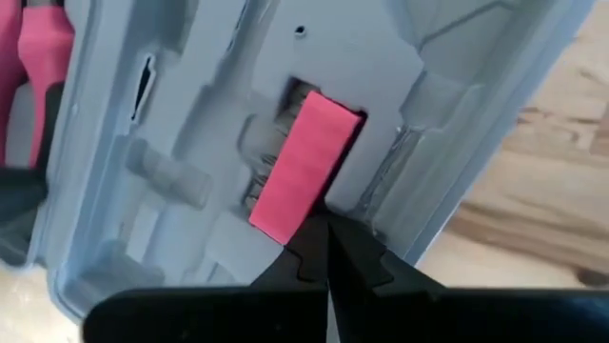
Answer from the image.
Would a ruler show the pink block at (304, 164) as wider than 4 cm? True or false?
False
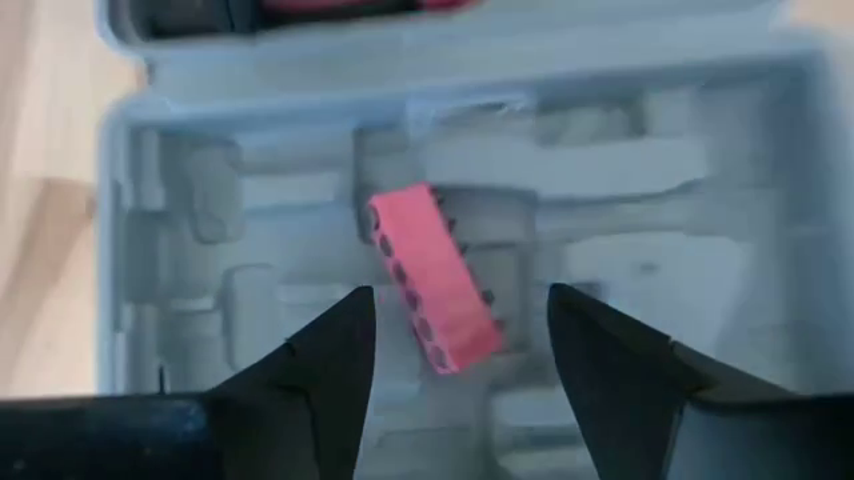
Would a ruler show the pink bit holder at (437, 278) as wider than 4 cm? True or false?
False
